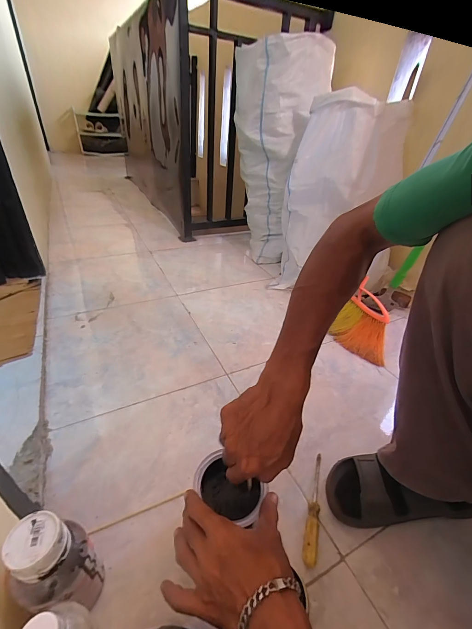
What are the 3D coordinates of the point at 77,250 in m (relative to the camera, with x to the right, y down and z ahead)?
(-0.669, -0.269, 1.222)

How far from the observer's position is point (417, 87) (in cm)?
90.9

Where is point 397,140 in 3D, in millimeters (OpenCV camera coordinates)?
(528, -572, 949)

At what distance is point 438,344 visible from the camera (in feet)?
1.068

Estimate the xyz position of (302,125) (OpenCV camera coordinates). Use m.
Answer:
(0.225, -0.645, 0.989)

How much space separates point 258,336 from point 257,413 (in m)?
0.524

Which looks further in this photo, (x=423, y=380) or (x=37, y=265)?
(x=37, y=265)

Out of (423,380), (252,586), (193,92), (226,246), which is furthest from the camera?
(193,92)

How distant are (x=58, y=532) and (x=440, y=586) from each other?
504 mm

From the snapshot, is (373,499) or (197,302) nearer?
(373,499)

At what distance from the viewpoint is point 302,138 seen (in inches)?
37.73

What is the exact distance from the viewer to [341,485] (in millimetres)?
496

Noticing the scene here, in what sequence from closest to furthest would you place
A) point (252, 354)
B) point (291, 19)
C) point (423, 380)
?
point (423, 380) → point (252, 354) → point (291, 19)

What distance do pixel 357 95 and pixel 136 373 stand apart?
1028 mm

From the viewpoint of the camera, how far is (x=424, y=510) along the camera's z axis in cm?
46.1

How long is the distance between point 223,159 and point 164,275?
5.004 ft

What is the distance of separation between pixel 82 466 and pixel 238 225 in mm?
1281

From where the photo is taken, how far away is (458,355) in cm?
31.4

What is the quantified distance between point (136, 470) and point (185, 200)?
1.190 meters

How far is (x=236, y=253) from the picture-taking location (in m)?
1.349

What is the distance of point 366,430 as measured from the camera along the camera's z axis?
608 mm

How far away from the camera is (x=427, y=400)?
0.392m

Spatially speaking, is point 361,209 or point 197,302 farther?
point 197,302
